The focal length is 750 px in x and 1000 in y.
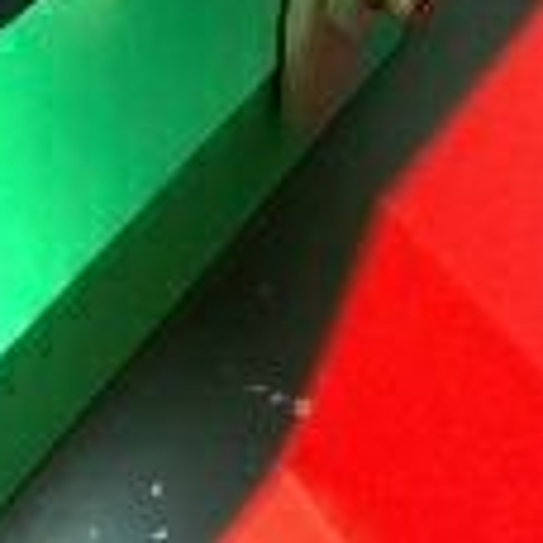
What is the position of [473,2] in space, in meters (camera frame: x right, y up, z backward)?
(0.055, 0.055, -0.203)

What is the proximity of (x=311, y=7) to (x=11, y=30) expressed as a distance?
0.06 meters

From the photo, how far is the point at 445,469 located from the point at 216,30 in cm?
9.8

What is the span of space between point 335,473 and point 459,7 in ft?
0.52

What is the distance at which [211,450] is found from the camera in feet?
0.47

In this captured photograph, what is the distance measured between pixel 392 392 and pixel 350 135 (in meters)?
0.13

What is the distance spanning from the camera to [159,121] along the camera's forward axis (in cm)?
12.8

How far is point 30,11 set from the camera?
0.446 ft

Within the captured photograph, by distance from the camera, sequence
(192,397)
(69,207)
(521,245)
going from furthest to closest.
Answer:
(192,397), (69,207), (521,245)

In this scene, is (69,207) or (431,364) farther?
(69,207)

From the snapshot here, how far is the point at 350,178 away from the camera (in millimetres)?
172

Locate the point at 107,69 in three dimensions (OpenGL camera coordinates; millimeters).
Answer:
(-30, 28, -132)

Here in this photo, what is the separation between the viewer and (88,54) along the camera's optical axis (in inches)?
5.25

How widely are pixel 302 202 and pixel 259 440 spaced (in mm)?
43

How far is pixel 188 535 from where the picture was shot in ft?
0.45

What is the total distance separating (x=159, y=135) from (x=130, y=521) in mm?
52

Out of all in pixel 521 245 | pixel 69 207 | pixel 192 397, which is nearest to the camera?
pixel 521 245

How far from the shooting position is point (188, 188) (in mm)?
130

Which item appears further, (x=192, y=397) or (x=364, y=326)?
(x=192, y=397)

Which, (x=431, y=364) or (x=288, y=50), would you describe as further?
(x=288, y=50)

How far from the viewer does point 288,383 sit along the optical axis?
151 mm

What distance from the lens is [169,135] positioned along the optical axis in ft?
0.42

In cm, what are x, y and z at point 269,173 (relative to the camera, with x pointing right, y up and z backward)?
(-0.1, 1.5, -15.1)
